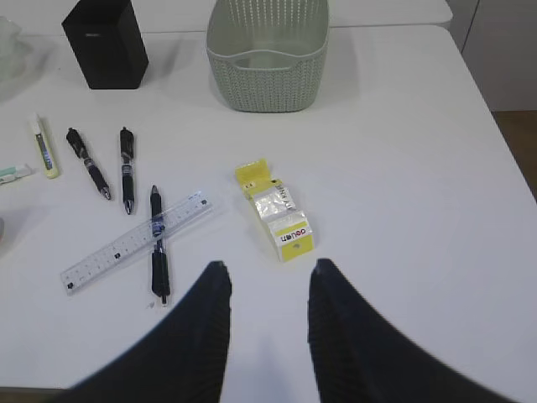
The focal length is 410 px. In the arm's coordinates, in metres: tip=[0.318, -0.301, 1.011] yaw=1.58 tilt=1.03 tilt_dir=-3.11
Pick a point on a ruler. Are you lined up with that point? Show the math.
Ruler: pixel (195, 206)
Spot straight below the gripper: (274, 399)
Offset right in the image ≈ -0.079 m
Offset up in the image ≈ 0.185 m
Image right, in the arm's axes = (cos(yaw), sin(yaw)) = (cos(1.58), sin(1.58)) = (-0.009, 1.000)
Image up, in the arm's axes = (-sin(yaw), cos(yaw)) = (-1.000, -0.009)
Move = offset right * image right + offset up * image up = -0.079 * (-0.009, 1.000) + 0.185 * (-1.000, -0.009) = (-0.184, -0.081) m
New position = tip + move = (0.318, -0.301) + (-0.184, -0.081) = (0.134, -0.382) m
Length of the move = sqrt((-0.184)^2 + (-0.081)^2) = 0.201 m
Lined up (within 0.02 m)? 0.201 >= 0.02, so no
